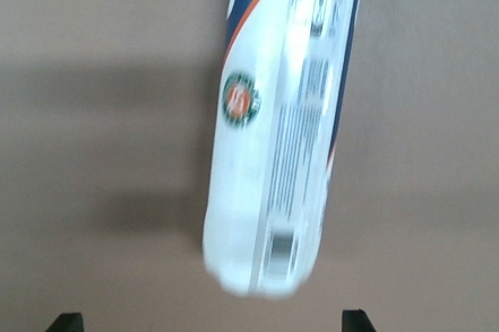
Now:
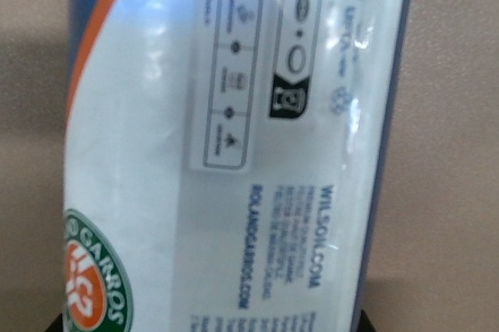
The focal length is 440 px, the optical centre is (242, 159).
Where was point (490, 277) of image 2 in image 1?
[433, 126]
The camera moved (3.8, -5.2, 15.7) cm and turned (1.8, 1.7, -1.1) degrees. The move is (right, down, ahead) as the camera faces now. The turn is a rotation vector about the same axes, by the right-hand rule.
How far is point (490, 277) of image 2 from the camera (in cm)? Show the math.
In image 1: (433, 126)
Lens distortion: small
Corrected for the turn = (433, 126) rotated by (-1.8, -1.7, 1.1) degrees = (418, 144)
Disparity in y = 144 - 277 = -133 px
Pixels from centre = 144 - 159 = -15 px
Depth = (focal length * move down - pixels from centre * move ahead) / disparity = (440 * (-5.2) - (-15) * 15.7) / (-133) = (-2288 - (-235.5)) / (-133) = -2052.5 / (-133) = 15.4 cm
